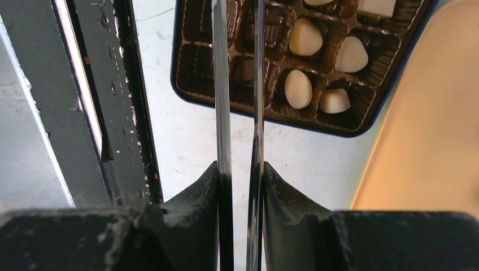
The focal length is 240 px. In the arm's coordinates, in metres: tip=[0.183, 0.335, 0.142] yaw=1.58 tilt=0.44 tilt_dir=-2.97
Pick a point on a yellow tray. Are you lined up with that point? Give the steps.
Yellow tray: at (421, 172)
Spot straight below the gripper: (248, 117)
Error right in the image ~ 0.211 m
Error up in the image ~ -0.091 m
Image right, in the arm's axes = (cos(yaw), sin(yaw)) = (cos(1.58), sin(1.58)) = (-0.009, 1.000)
Image up, in the arm's axes = (-sin(yaw), cos(yaw)) = (-1.000, -0.009)
Move = error right * image right + error up * image up = 0.211 * (-0.009, 1.000) + (-0.091) * (-1.000, -0.009) = (0.089, 0.212) m
New position = tip + move = (0.183, 0.335) + (0.089, 0.212) = (0.272, 0.547) m
Distance to move = sqrt(0.089**2 + 0.212**2) = 0.230 m
Lined up (within 0.02 m)? 0.230 >= 0.02, so no
